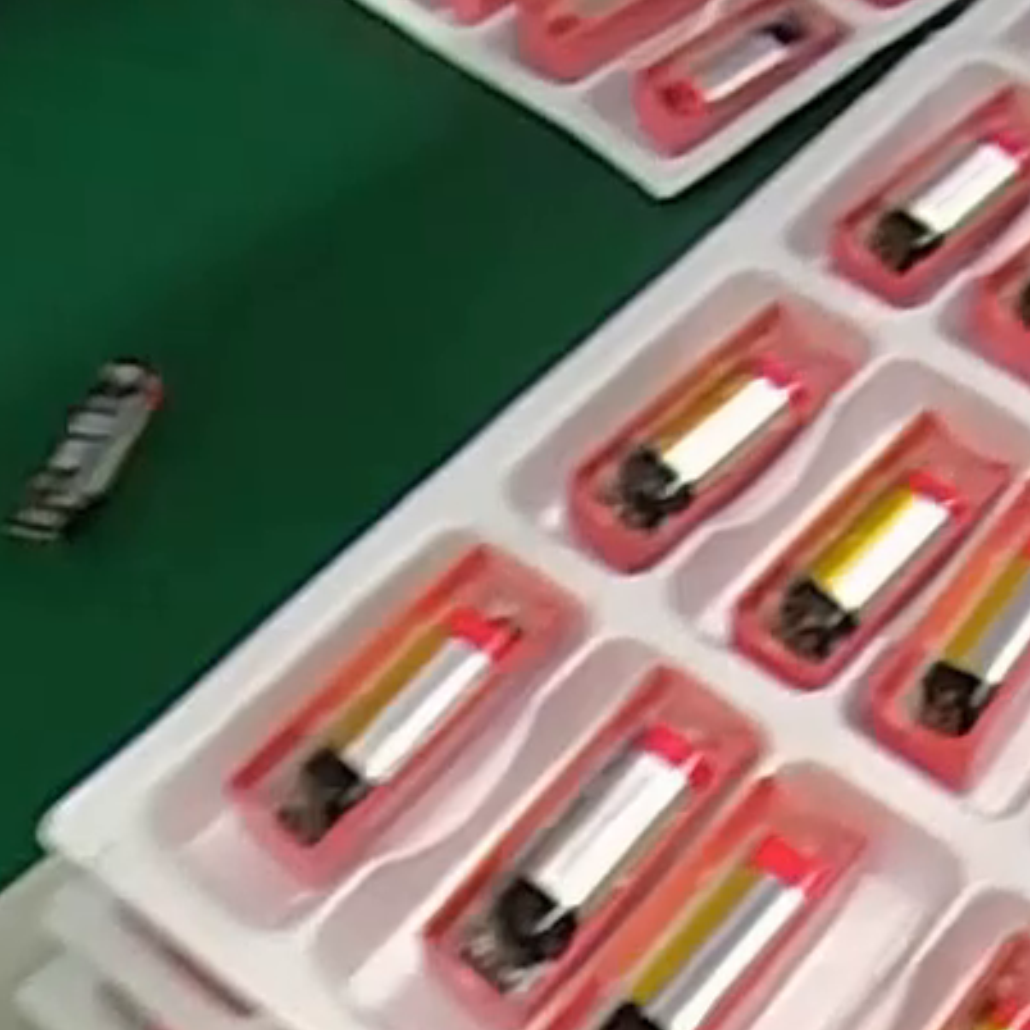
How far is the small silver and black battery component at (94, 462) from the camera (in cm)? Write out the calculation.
Opposite edges: (142, 361), (36, 542)
True size ≈ 6.0 cm
Size in the image = √((142 − 36)² + (542 − 361)²) = 210 px
Focal length ≈ 1910 px
Distance = focal length × true size / size in the image = 1910 × 6.0 / 210 = 54.6 cm
